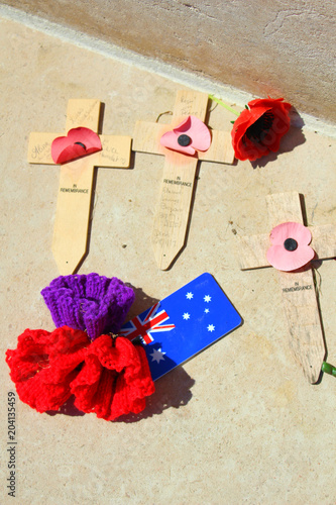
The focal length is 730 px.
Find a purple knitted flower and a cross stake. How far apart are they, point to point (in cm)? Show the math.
Purple knitted flower: pixel (89, 303), depth ≈ 54.5 cm
Cross stake: pixel (296, 282), depth ≈ 56.7 cm
Offset across the image ≈ 15.9 cm
Depth offset = 56.7 - 54.5 = 2.2 cm
Straight-line distance = √(offset across the image² + depth offset²) = √(15.9² + 2.2²) = 16.1 cm
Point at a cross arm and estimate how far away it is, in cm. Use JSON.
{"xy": [98, 159], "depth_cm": 60.2}
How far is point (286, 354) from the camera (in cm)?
56.5
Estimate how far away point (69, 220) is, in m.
0.598
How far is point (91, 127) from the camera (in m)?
0.605
